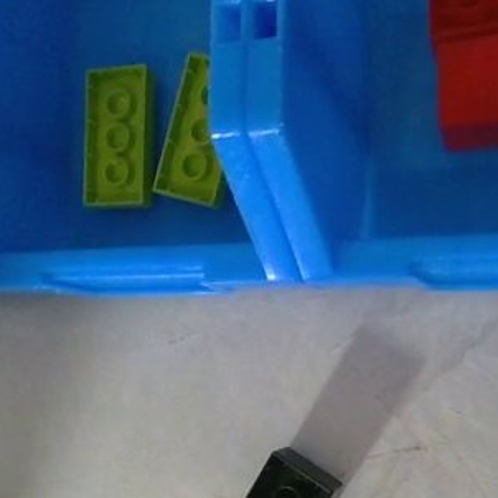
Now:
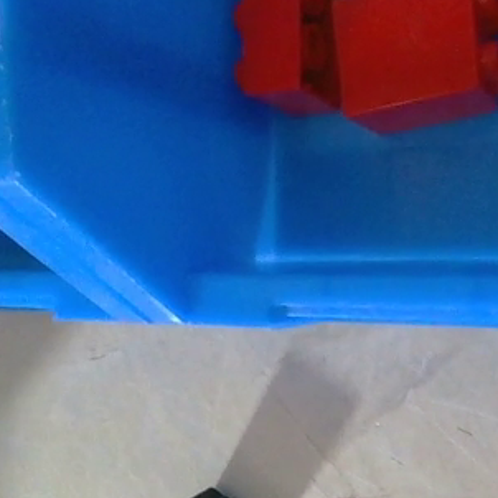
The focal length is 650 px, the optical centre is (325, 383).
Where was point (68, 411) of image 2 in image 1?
[140, 392]
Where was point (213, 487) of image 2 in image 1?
[288, 446]
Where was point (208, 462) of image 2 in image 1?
[281, 427]
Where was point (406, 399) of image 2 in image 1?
[464, 358]
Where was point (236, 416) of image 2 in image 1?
[310, 383]
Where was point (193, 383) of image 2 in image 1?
[270, 357]
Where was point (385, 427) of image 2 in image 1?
[446, 383]
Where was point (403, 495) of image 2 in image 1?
[462, 440]
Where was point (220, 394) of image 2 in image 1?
[295, 366]
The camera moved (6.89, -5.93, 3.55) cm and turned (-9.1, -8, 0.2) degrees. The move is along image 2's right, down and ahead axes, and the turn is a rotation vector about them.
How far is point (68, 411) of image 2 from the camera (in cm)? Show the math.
Match in image 1: (140, 392)
Lens distortion: small
Without the rotation = (140, 392) rotated by (9.1, 8, -0.2) degrees = (234, 290)
Disparity in x = 234 - 68 = 166 px
Pixels from centre = 234 - 325 = -91 px
Depth = (focal length * move right - pixels from centre * move ahead) / disparity = (650 * 6.89 - (-91) * 3.55) / 166 = (4478.5 - (-323.05)) / 166 = 4801.55 / 166 = 28.9 cm
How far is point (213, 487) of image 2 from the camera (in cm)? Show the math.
Match in image 1: (288, 446)
Lens distortion: small
Without the rotation = (288, 446) rotated by (9.1, 8, -0.2) degrees = (379, 342)
Disparity in x = 379 - 213 = 166 px
Pixels from centre = 379 - 325 = 54 px
Depth = (focal length * move right - pixels from centre * move ahead) / disparity = (650 * 6.89 - 54 * 3.55) / 166 = (4478.5 - 191.7) / 166 = 4286.8 / 166 = 25.8 cm
